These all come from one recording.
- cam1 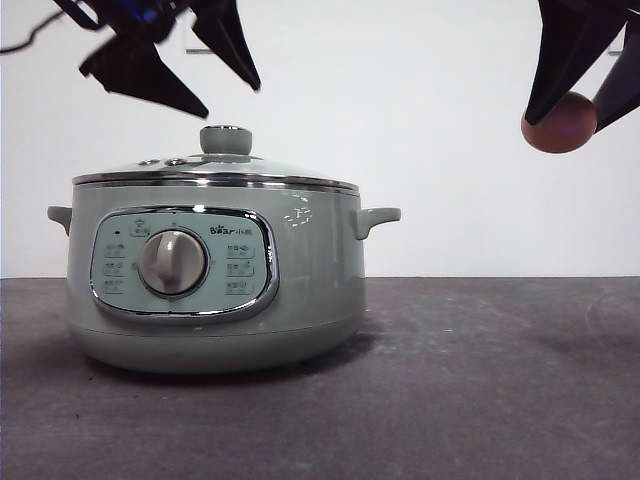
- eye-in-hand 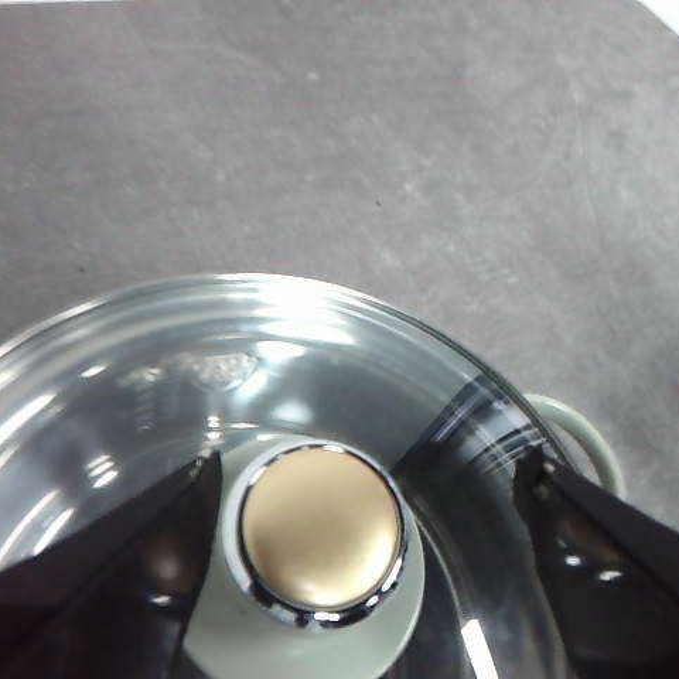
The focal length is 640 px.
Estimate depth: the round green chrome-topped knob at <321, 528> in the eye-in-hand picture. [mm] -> 153
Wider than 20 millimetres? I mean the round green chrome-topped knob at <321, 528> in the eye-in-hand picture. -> Yes
